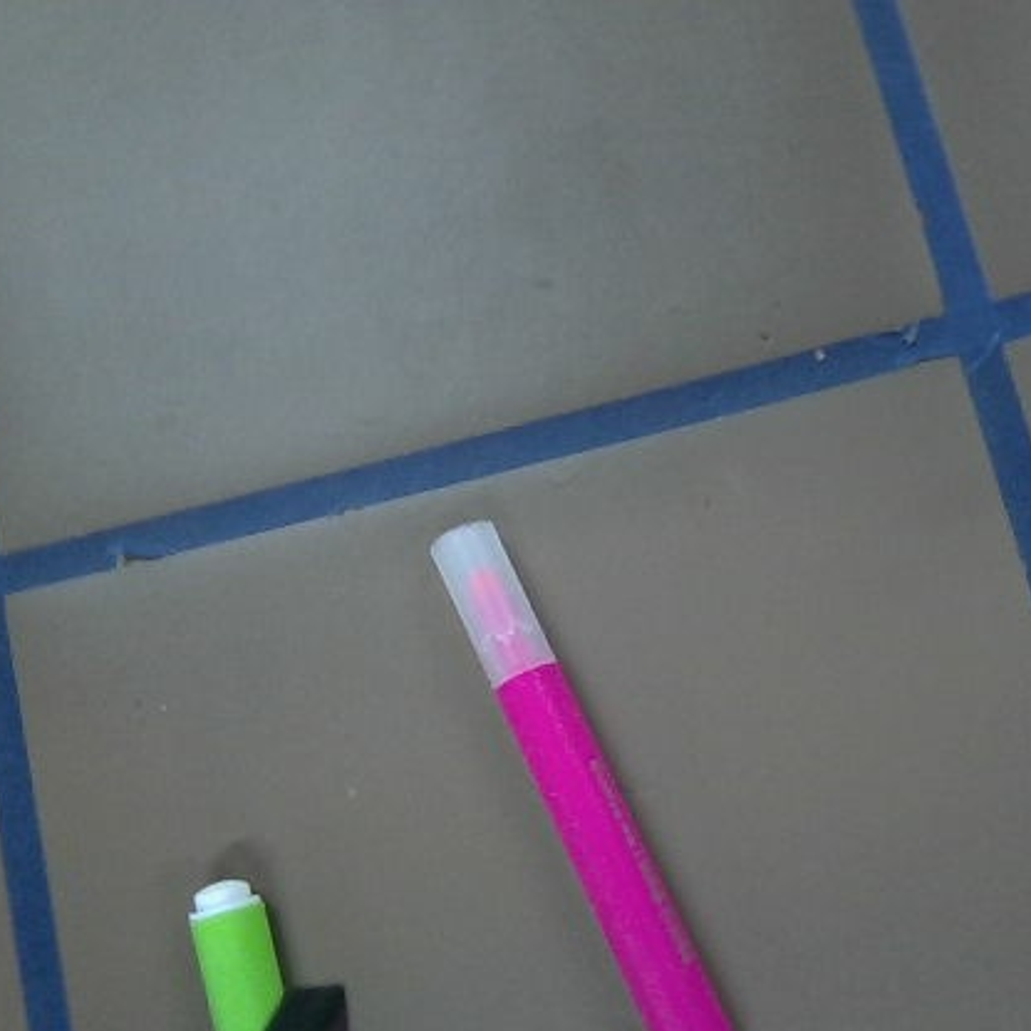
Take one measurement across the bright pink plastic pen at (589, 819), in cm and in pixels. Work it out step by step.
Actual size ≈ 1.5 cm
Edges: (560, 833), (626, 803)
Size in pixels = √((626 - 560)² + (833 - 803)²) = 72 px
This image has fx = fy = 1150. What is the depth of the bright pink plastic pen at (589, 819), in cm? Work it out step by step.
Distance = focal length · actual size / size in pixels = 1150 · 1.5 / 72 = 24.0 cm
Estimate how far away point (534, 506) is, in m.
0.263
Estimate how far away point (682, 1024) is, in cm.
23.6
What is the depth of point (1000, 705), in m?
0.248
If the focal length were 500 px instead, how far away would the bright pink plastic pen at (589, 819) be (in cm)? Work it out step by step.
Distance = focal length · actual size / size in pixels = 500 · 1.5 / 72 = 10.4 cm
